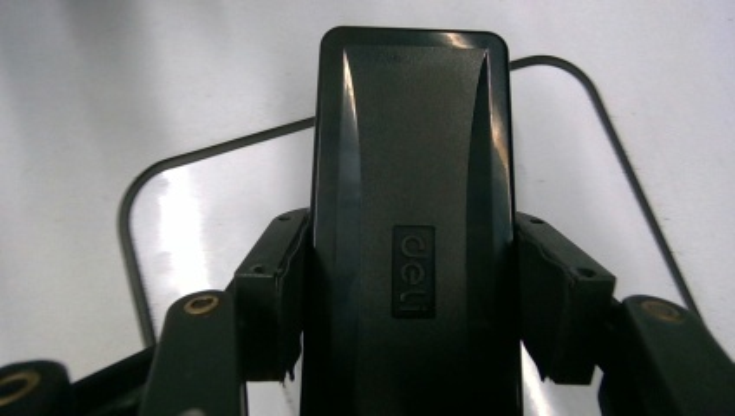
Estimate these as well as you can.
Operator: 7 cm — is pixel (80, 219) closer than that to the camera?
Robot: No.
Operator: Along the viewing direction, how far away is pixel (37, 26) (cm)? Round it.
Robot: 13
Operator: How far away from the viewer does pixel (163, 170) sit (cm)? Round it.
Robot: 12
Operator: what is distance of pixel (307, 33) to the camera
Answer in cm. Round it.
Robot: 13
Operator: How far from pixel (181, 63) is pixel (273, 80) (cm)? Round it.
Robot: 3
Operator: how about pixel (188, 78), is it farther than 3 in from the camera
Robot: Yes.
